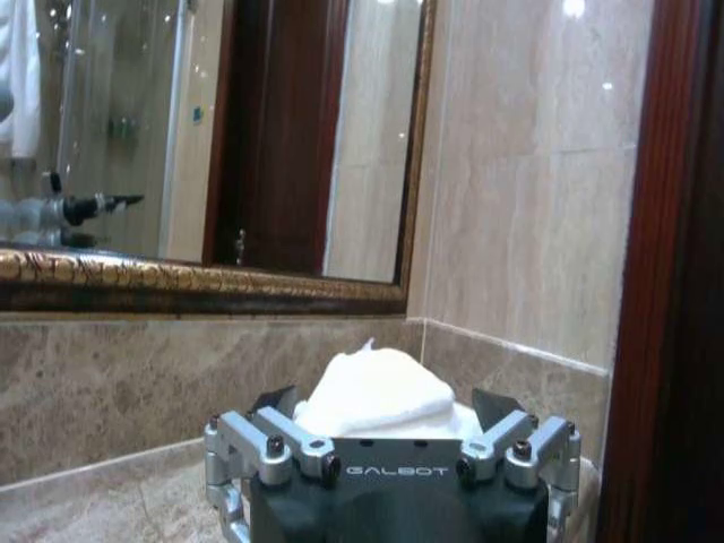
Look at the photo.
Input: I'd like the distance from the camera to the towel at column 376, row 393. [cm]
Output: 49.4 cm
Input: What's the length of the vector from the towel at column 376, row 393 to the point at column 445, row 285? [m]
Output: 0.368 m
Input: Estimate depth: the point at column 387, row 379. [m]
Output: 0.514 m
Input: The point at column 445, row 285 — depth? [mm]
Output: 808 mm
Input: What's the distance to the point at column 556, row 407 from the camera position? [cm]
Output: 61.9 cm
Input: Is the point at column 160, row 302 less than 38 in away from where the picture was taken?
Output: yes
